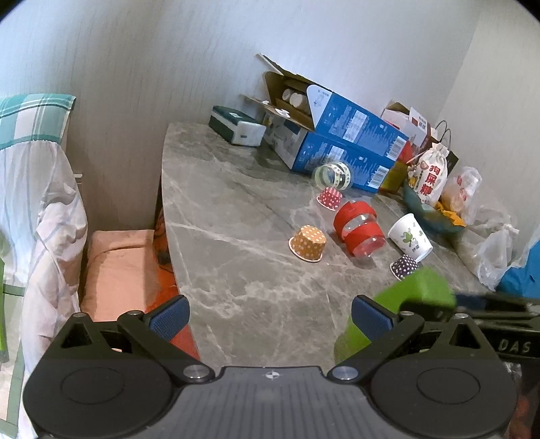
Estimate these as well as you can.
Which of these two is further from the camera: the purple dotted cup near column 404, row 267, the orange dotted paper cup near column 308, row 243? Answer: purple dotted cup
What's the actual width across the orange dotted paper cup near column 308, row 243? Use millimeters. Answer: 43
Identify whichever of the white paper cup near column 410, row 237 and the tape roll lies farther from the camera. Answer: tape roll
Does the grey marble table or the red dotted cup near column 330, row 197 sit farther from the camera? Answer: red dotted cup
